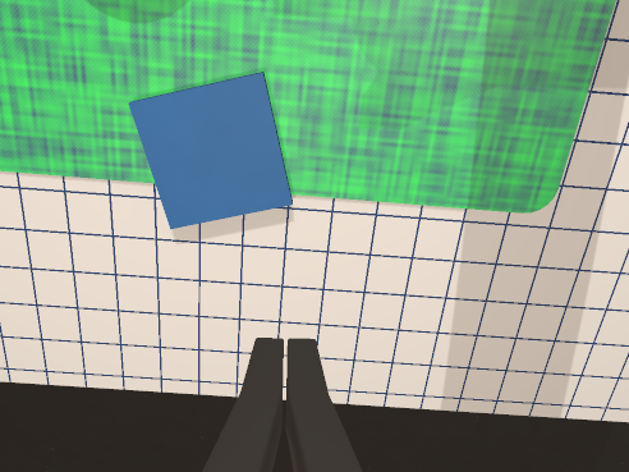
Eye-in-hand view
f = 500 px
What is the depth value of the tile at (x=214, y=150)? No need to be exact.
0.28 meters
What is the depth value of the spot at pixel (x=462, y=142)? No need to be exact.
0.29 meters
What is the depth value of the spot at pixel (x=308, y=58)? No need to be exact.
0.27 meters
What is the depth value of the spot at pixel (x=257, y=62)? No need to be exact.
0.27 meters
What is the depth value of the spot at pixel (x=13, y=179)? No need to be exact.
0.29 meters
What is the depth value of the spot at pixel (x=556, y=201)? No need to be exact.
0.31 meters
